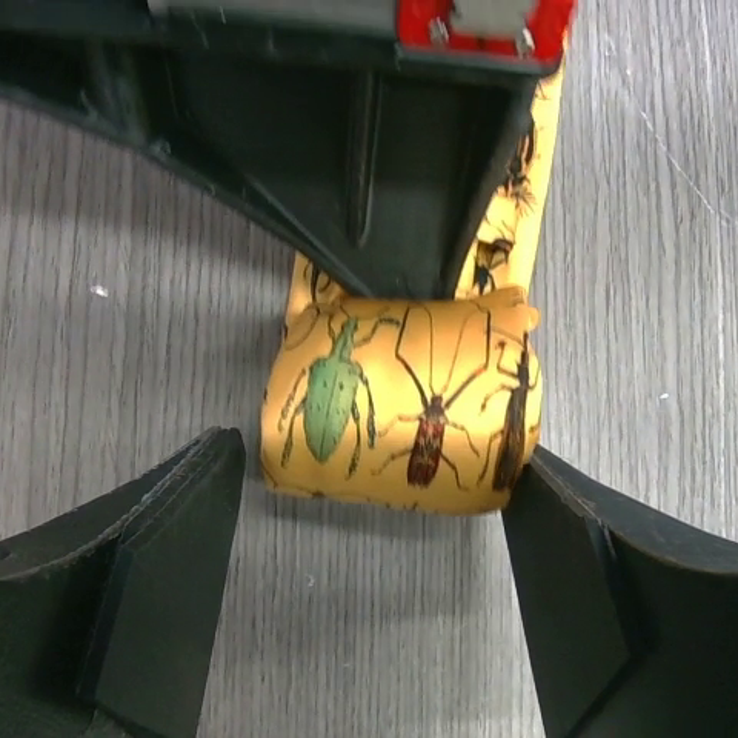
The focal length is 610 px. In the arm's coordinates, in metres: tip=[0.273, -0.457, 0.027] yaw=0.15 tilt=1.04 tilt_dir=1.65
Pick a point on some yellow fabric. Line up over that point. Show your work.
Yellow fabric: at (403, 403)
Where the gripper would land: (369, 446)
Offset right in the picture ≈ 0.002 m
Offset up in the picture ≈ 0.008 m
Picture right, in the arm's axes = (cos(yaw), sin(yaw)) = (cos(0.15), sin(0.15)) = (0.989, 0.149)
Picture up, in the arm's axes = (-sin(yaw), cos(yaw)) = (-0.149, 0.989)
Move = offset right · picture right + offset up · picture up = 0.002 · (0.989, 0.149) + 0.008 · (-0.149, 0.989) = (0.001, 0.008) m
Goal = tip + move = (0.273, -0.457) + (0.001, 0.008) = (0.274, -0.449) m
Length of the move = √(0.001² + 0.008²) = 0.008 m
Already lined up (within 0.02 m)? 0.008 < 0.02, so yes
